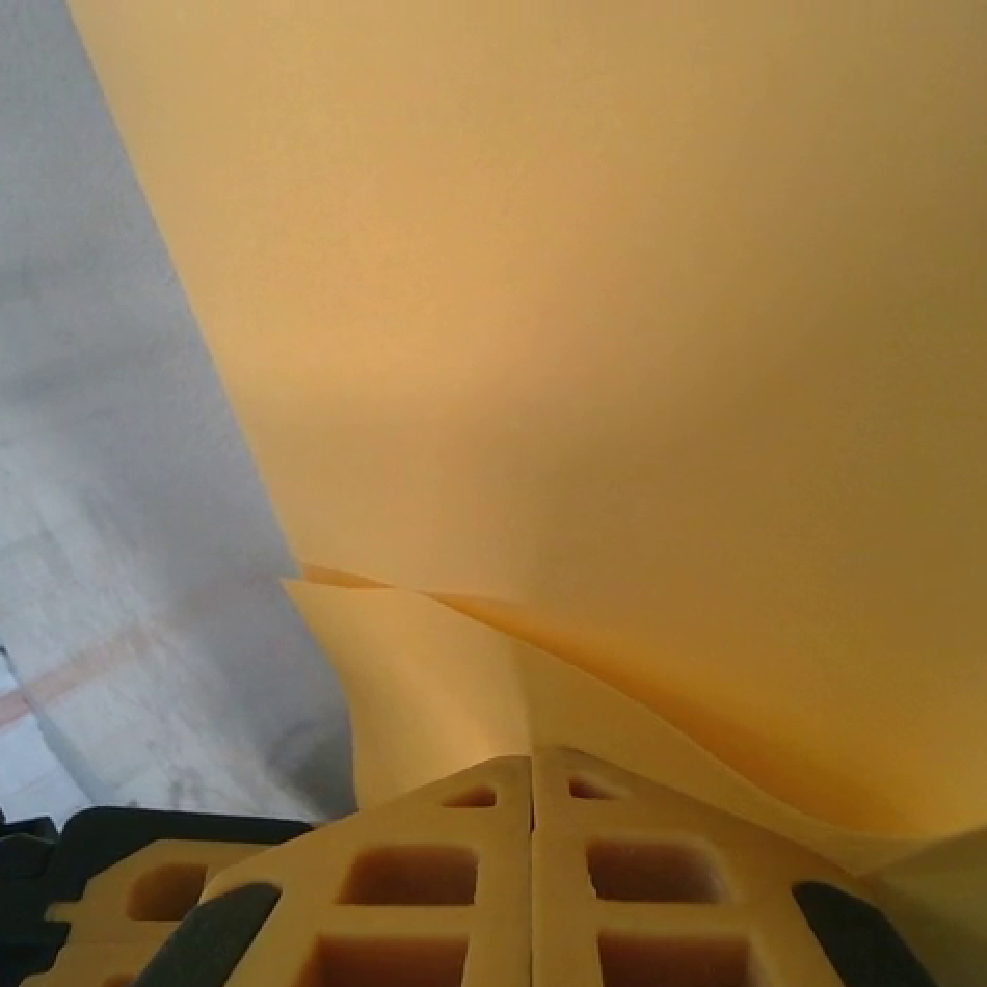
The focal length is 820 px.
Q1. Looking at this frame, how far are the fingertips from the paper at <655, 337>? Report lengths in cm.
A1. 5.8

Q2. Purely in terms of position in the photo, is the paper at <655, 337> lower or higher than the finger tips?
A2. higher

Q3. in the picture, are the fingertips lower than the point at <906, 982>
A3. no

